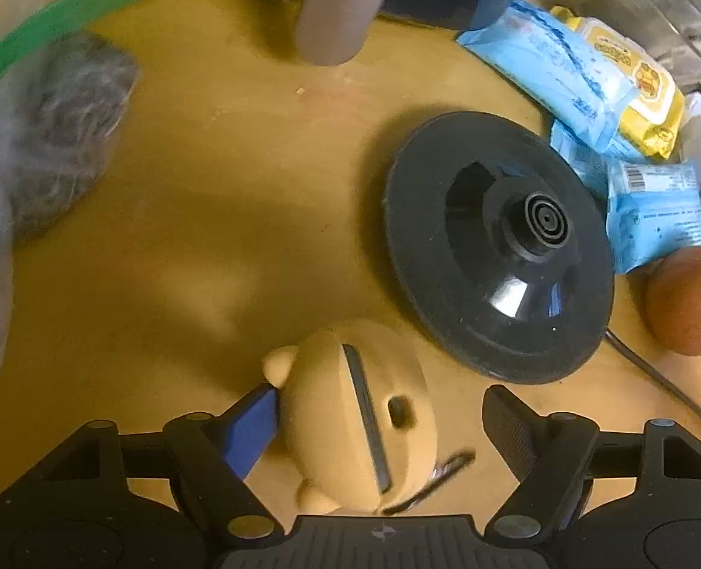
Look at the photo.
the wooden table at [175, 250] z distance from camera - 17.9 cm
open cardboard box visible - No
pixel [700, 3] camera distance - 19.9 cm
